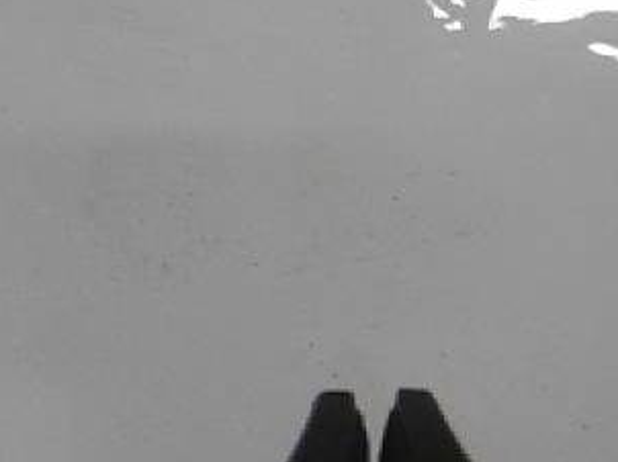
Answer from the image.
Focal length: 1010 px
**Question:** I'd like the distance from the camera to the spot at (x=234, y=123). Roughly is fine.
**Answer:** I'd estimate 7 inches.

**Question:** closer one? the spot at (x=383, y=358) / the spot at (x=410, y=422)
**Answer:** The spot at (x=410, y=422), by the look of it.

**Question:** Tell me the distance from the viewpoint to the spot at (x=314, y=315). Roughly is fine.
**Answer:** Close to 6 inches.

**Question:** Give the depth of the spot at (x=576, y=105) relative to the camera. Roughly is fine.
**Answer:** 6 inches, roughly.

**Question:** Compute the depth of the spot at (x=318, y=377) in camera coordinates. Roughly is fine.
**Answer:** About 6 inches from the camera.

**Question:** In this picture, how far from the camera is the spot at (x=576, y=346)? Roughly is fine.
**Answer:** It's roughly 6 inches from the lens.

